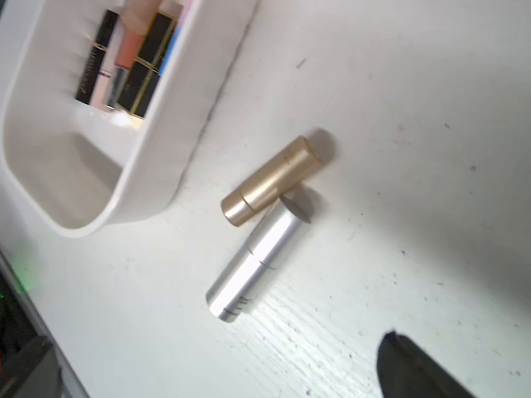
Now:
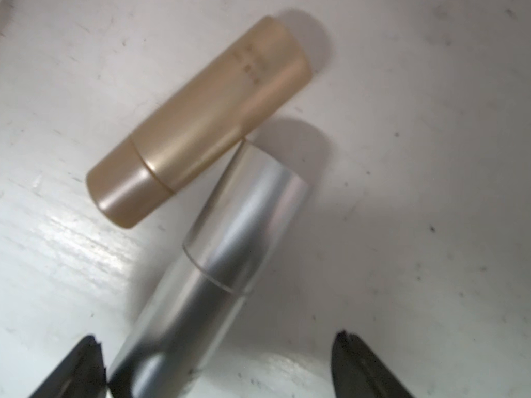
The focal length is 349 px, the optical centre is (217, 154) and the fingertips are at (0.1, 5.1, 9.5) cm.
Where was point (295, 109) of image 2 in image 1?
[311, 182]
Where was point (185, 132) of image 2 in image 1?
[259, 186]
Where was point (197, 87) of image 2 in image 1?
[266, 167]
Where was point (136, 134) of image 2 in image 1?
[241, 185]
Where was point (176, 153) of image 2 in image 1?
[256, 196]
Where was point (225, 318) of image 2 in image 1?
[265, 280]
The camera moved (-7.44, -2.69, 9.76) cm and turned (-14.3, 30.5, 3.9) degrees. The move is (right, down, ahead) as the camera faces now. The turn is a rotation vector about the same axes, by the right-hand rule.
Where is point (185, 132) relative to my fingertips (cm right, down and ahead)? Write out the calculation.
In image 1: (259, 186)
Lens distortion: small
Corrected for the turn = (259, 186) rotated by (14.3, -30.5, -3.9) degrees = (62, 99)
Shift in x = 62 - 185 = -123 px
Pixels from centre = 62 - 217 = -155 px
Depth = (focal length · move right - pixels from centre · move ahead) / shift = (349 · (-7.44) - (-155) · 9.76) / (-123) = (-2596.56 - (-1512.8)) / (-123) = -1083.76 / (-123) = 8.8 cm
Right of the camera = (x - centre x) · depth / focal length = (185 - 217) · 8.8 / 349 = -0.8 cm
Down from the camera = (y - centre y) · depth / focal length = (132 - 154) · 8.8 / 349 = -0.6 cm
Offset = (right, down, depth) - fingertips = (-0.8, -0.6, 8.8) - (0.1, 5.1, 9.5) = (-0.9, -5.7, -0.7) cm
Between the fingers? no
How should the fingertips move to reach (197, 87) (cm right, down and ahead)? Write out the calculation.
In image 1: (266, 167)
Lens distortion: small
Corrected for the turn = (266, 167) rotated by (14.3, -30.5, -3.9) degrees = (68, 77)
Shift in x = 68 - 197 = -129 px
Pixels from centre = 68 - 217 = -149 px
Depth = (focal length · move right - pixels from centre · move ahead) / shift = (349 · (-7.44) - (-149) · 9.76) / (-129) = (-2596.56 - (-1454.24)) / (-129) = -1142.32 / (-129) = 8.9 cm
Right of the camera = (x - centre x) · depth / focal length = (197 - 217) · 8.9 / 349 = -0.5 cm
Down from the camera = (y - centre y) · depth / focal length = (87 - 154) · 8.9 / 349 = -1.7 cm
Offset = (right, down, depth) - fingertips = (-0.5, -1.7, 8.9) - (0.1, 5.1, 9.5) = (-0.6, -6.8, -0.6) cm
Between the fingers? no
